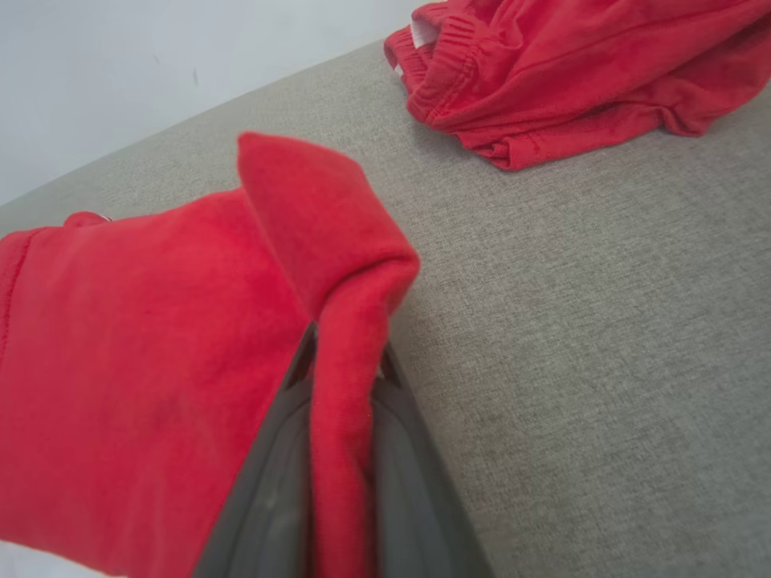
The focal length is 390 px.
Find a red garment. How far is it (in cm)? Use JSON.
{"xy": [541, 77], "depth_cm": 15.2}
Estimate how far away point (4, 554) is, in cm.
13.5
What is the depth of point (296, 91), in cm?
30.2
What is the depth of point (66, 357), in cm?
13.6
